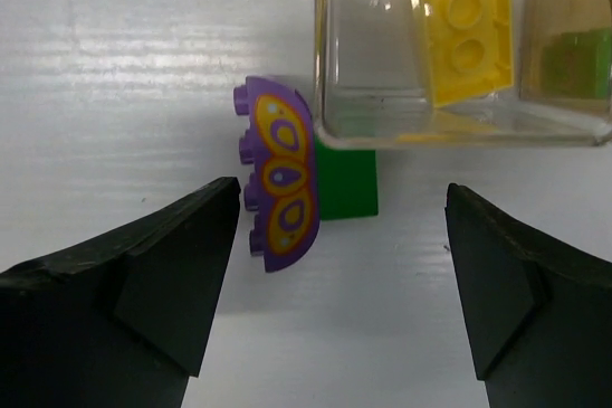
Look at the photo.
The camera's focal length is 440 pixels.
The purple rounded lego has a width of 0.8 inches.
The segment joining the purple rounded lego at (280, 171) and the green brick at (347, 186) has a length of 0.8 inches.
A ruler laid along the purple rounded lego would read about 2.3 inches.
